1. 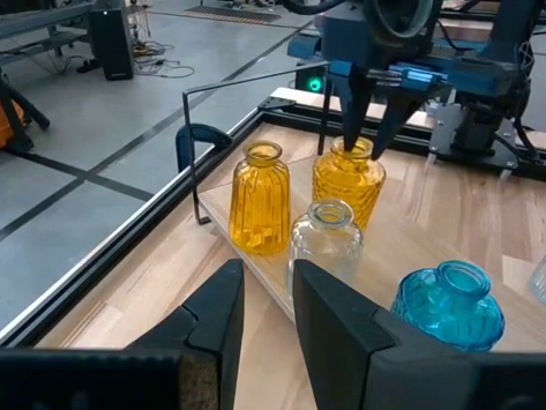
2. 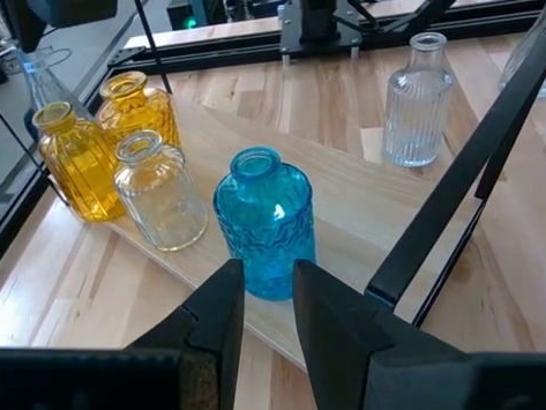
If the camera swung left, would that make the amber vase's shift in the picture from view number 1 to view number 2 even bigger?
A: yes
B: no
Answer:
B
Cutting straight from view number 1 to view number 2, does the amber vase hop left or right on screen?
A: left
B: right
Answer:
A
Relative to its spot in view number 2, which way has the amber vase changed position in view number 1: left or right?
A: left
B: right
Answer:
B
